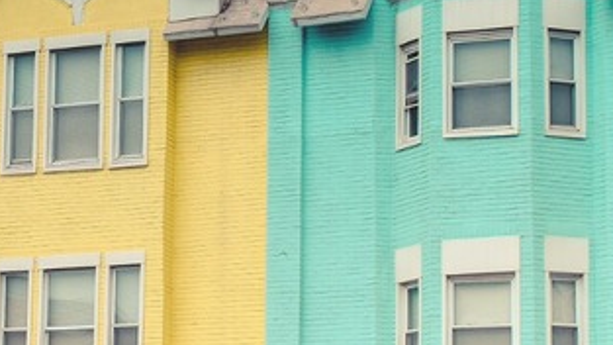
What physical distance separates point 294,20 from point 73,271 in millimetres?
4813

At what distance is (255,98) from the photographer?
99.1 feet

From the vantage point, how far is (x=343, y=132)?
29.6 meters

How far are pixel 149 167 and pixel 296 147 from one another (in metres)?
2.16

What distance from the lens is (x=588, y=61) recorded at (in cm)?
2877

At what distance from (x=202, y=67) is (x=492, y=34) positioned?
4.46m

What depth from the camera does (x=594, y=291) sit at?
92.0ft

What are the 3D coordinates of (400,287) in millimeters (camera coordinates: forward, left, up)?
(28893, -1275, -1559)

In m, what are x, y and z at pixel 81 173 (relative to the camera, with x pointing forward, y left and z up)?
(30.61, 3.27, -0.01)

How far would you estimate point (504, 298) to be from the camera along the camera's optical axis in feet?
91.8

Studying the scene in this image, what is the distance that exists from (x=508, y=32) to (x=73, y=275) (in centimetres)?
713

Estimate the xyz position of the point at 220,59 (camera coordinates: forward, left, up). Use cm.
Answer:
(3058, 124, 162)

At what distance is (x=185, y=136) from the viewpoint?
30531 mm

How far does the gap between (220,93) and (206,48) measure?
719 mm

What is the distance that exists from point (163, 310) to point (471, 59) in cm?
550

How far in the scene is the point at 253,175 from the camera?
30.0 meters

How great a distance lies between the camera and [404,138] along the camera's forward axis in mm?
29271

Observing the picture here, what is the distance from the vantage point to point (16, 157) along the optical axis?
31.2 metres
